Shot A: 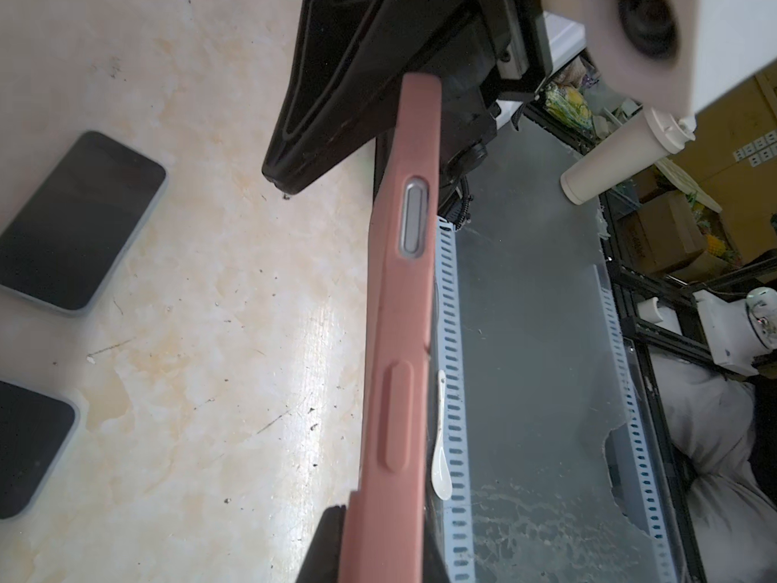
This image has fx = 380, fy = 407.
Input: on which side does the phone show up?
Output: left
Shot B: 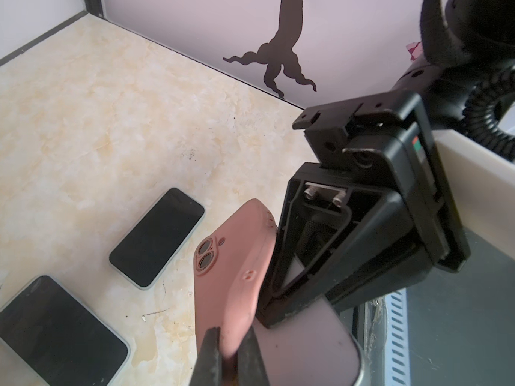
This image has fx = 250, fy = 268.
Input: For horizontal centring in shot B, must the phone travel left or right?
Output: right
